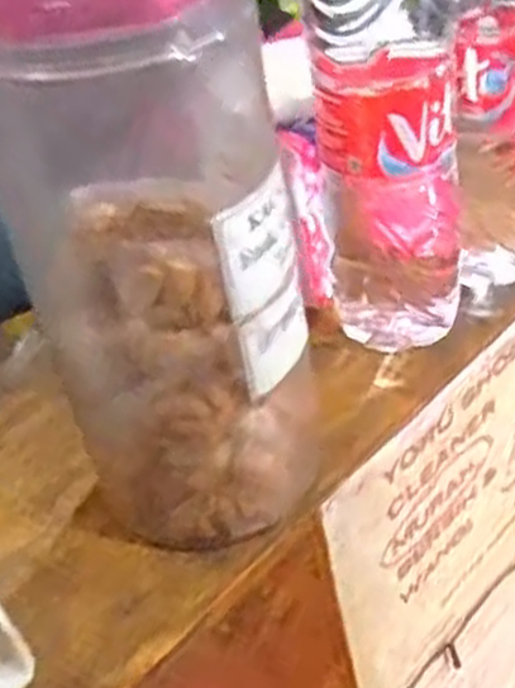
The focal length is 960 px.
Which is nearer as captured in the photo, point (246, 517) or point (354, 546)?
point (246, 517)

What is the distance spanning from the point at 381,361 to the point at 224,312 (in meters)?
0.15

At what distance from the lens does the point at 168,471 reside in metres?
0.34

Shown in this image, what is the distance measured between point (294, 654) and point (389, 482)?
3.20 inches

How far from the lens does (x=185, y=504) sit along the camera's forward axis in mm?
353

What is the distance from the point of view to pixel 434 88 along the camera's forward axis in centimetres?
37.1

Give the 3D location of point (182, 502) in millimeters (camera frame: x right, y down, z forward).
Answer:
(-26, 57, 353)

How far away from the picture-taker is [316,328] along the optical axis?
0.47 m

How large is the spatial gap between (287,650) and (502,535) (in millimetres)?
178

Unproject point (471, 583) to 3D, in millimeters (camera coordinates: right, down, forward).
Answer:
(115, 129, 509)

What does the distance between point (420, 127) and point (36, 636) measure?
23.5 cm

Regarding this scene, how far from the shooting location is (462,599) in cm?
50.4

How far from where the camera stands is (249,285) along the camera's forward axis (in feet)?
1.02

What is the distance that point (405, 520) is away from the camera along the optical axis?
0.43 metres

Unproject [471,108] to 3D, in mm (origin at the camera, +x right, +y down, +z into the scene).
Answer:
(92, -102, 409)

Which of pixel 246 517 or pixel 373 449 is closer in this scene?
pixel 246 517

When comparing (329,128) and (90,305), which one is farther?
(329,128)

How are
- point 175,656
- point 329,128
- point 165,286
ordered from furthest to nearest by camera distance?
point 329,128
point 175,656
point 165,286

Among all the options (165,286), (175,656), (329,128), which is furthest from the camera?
(329,128)

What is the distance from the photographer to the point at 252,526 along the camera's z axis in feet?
1.20

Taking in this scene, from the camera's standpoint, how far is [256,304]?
0.32 meters
